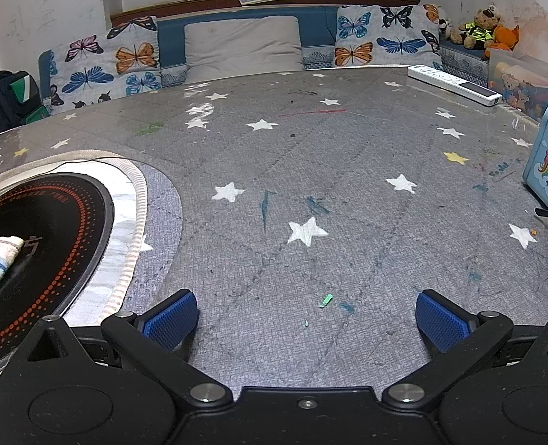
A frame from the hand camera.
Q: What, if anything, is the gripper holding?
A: The gripper is not holding anything, as the space between its jaws is empty.
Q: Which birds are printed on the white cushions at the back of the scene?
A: The white cushions are printed with butterflies rather than birds.
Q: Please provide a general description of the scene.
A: A gripper with blue pads faces a gray surface decorated with stars, with a round black appliance resting on a pale mat at the left. Butterfly-patterned cushions and a plain pale cushion line the far side. A white remote control lies toward the far right, with stuffed toys visible behind it.
Q: How do point (511, 139) and the round black cooktop at (36, 237) compare, which is closer to the camera? Answer in a sentence.
A: The round black cooktop at (36, 237) is in front.
